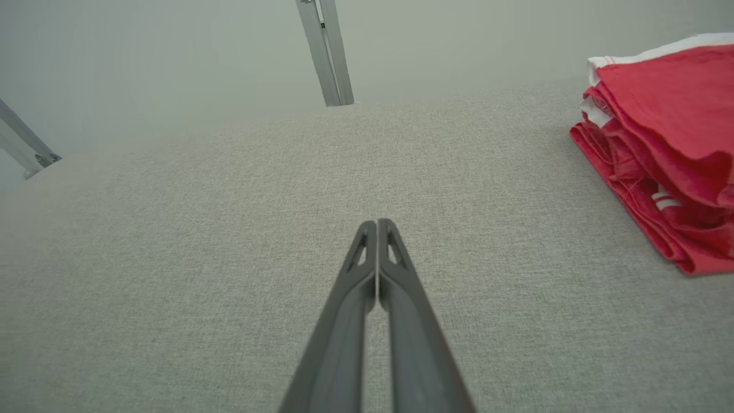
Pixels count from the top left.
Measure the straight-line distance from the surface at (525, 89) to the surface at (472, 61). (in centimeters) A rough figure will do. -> Straight-line distance, the surface at (525, 89) to the surface at (472, 61): 31 cm.
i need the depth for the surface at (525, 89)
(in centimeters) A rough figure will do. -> Looking through the camera, the surface at (525, 89) is about 37 cm away.
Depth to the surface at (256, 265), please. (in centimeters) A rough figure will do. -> Relative to the camera, the surface at (256, 265) sits at a depth of 22 cm.
